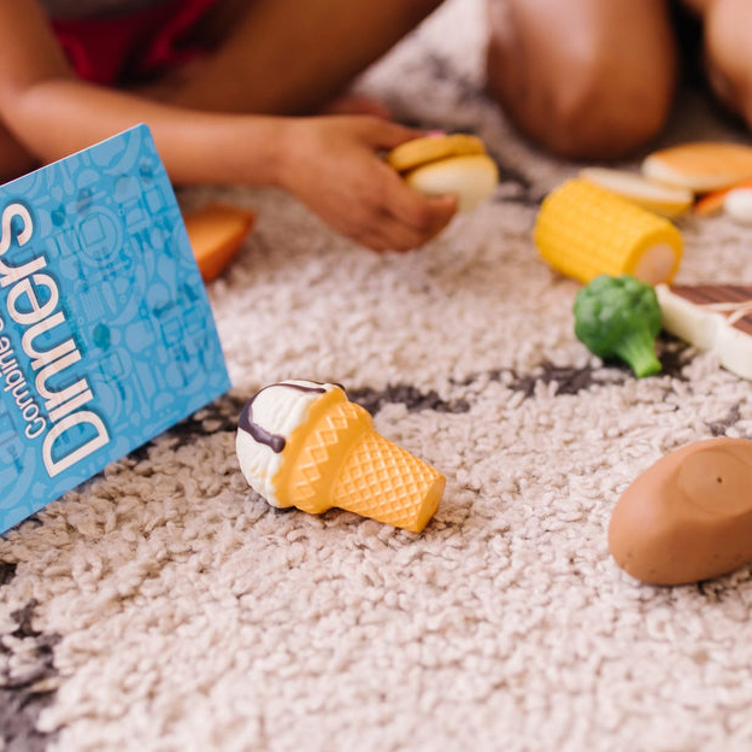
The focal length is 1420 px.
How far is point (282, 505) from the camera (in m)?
0.619
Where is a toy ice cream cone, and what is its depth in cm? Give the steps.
Pixel: (332, 457)
Endpoints: (242, 416), (438, 505)
Apparent span = sqrt((438 - 242)^2 + (505 - 416)^2) = 215 px
Physical span: about 9.2 cm
Depth = focal length * physical span / apparent span = 1420 * 9.2 / 215 = 60.8 cm
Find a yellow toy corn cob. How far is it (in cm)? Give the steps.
Pixel: (605, 235)
Endpoints: (538, 216), (680, 258)
Apparent span = sqrt((680 - 538)^2 + (258 - 216)^2) = 148 px
Physical span: about 7.7 cm
Depth = focal length * physical span / apparent span = 1420 * 7.7 / 148 = 73.9 cm
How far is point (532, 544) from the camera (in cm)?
60.2
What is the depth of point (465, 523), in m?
0.613
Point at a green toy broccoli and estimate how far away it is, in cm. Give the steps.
Pixel: (620, 321)
Endpoints: (591, 281), (656, 371)
Apparent span = sqrt((656 - 591)^2 + (371 - 281)^2) = 111 px
Physical span: about 5.3 cm
Depth = focal length * physical span / apparent span = 1420 * 5.3 / 111 = 67.8 cm
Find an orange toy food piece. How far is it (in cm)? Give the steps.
Pixel: (217, 235)
Endpoints: (203, 280), (229, 206)
Apparent span = sqrt((229 - 203)^2 + (280 - 206)^2) = 78 px
Physical span: about 4.4 cm
Depth = focal length * physical span / apparent span = 1420 * 4.4 / 78 = 80.1 cm
